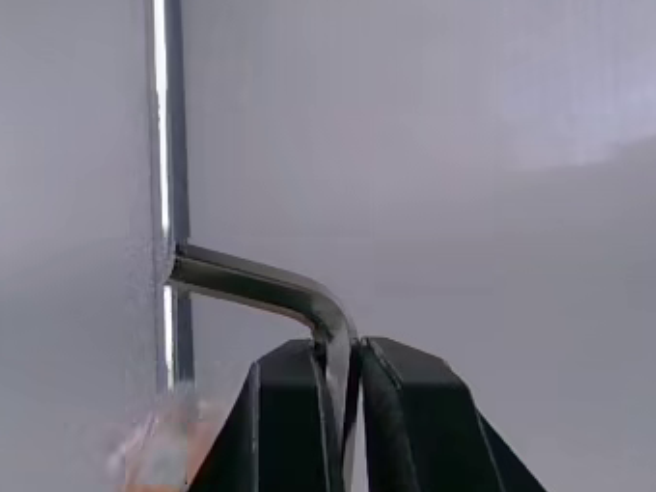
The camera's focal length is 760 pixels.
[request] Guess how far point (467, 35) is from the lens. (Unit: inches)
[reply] 27 in or so.
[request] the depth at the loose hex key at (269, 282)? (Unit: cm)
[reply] Roughly 10 cm.
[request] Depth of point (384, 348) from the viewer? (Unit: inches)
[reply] About 4 in from the camera.
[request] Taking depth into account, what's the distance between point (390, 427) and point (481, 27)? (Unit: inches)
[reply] Best guess: 25 in.
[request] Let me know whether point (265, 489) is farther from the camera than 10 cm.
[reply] No
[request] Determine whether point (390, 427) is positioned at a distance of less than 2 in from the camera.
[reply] No
